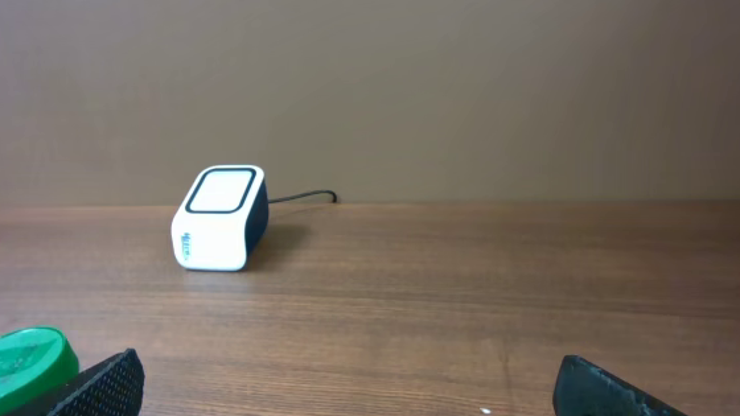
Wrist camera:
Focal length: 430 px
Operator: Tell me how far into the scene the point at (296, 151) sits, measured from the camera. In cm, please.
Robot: The scene depth at the point at (296, 151) is 61.9 cm.
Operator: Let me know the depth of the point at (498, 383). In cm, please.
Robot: The distance between the camera and the point at (498, 383) comes out to 32.0 cm.
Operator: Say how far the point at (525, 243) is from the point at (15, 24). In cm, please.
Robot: The point at (525, 243) and the point at (15, 24) sit about 73.8 cm from each other.
